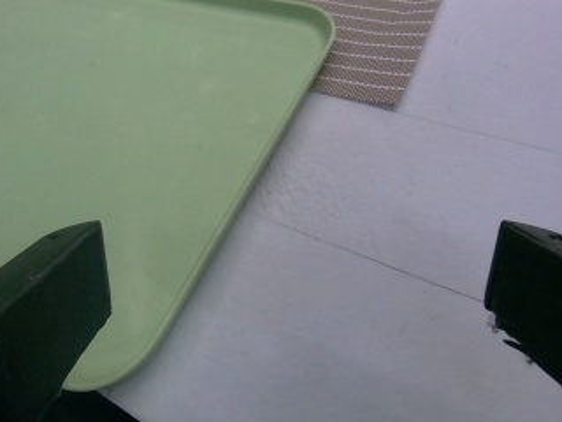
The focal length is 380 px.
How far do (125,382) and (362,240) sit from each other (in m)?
0.129

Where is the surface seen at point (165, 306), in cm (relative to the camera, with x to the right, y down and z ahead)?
(-5.6, 4.6, 18.2)

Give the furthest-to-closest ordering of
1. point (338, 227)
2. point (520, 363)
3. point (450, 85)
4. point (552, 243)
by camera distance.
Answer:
point (450, 85), point (338, 227), point (520, 363), point (552, 243)

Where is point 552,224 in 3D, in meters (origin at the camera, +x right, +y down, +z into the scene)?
(0.128, 0.006, 0.186)

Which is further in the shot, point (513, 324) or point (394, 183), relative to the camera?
point (394, 183)

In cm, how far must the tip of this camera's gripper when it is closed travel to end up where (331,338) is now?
7.9

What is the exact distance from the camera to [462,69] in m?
0.238

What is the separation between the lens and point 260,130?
22.9cm

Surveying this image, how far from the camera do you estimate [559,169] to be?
0.653ft

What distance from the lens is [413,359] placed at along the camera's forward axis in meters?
0.163

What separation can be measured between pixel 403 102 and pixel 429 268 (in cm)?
10.3

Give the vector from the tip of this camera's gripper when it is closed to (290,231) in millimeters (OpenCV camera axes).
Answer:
(2, 4, 85)

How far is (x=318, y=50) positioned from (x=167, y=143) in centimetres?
11.8

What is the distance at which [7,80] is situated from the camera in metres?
0.283

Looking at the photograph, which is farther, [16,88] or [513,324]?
[16,88]

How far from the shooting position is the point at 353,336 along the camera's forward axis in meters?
0.170

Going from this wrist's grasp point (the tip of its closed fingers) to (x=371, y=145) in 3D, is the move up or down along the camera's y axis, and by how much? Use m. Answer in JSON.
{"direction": "up", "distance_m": 0.044}

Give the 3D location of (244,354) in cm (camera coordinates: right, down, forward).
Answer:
(-1.6, 6.4, 17.0)

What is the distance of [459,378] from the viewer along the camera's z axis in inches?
6.23

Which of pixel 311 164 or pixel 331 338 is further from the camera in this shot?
pixel 311 164

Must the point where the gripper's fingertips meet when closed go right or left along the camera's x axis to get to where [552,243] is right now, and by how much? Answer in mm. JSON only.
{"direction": "right", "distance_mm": 52}

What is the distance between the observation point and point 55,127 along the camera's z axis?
9.90 inches

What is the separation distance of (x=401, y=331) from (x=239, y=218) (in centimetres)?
9.5

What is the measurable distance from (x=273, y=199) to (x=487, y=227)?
0.106m

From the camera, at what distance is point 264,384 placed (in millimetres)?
164

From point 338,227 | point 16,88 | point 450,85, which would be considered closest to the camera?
point 338,227

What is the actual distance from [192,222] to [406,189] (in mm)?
114
